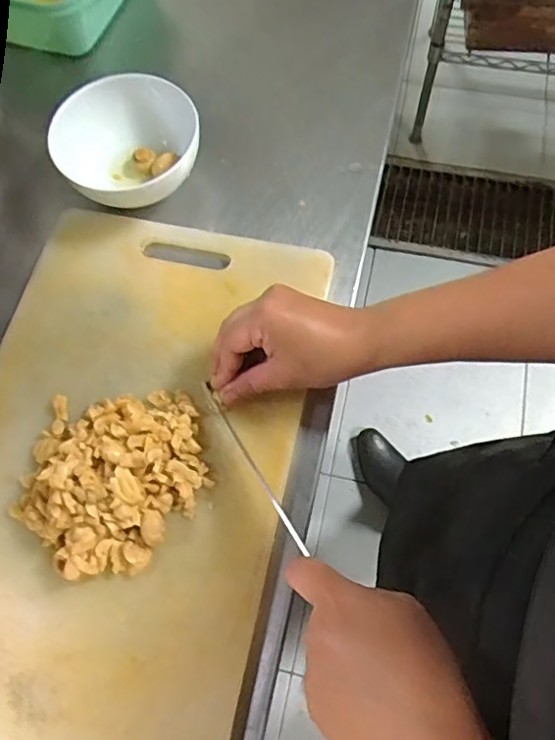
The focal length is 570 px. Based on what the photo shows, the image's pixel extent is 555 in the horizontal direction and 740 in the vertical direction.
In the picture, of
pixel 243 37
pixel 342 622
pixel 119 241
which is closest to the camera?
pixel 342 622

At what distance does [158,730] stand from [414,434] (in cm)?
104.0

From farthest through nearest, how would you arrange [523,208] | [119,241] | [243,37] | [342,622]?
[523,208], [243,37], [119,241], [342,622]

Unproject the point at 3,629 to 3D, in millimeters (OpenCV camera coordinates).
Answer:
(-188, 178, 389)

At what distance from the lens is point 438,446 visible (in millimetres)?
1319

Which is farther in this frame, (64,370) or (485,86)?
(485,86)

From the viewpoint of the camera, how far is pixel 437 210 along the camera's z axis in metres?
1.748

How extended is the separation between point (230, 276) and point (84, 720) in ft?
1.107

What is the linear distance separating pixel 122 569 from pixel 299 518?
0.128 m

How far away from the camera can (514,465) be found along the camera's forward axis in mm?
457

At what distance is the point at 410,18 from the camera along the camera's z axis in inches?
26.15

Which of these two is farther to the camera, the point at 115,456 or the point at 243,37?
the point at 243,37

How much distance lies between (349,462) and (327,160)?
0.878m

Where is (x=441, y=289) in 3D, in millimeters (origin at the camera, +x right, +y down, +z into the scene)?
(106, -52, 366)

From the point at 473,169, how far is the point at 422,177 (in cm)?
14.7

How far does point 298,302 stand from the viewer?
39.8 centimetres

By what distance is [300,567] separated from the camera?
13.35 inches

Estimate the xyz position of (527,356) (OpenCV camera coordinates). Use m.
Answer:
(0.156, -0.008, 0.356)

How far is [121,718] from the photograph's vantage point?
364 millimetres

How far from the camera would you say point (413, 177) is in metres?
1.713

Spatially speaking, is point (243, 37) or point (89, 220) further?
point (243, 37)

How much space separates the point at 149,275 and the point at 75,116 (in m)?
0.165

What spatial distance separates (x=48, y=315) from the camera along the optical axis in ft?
1.611
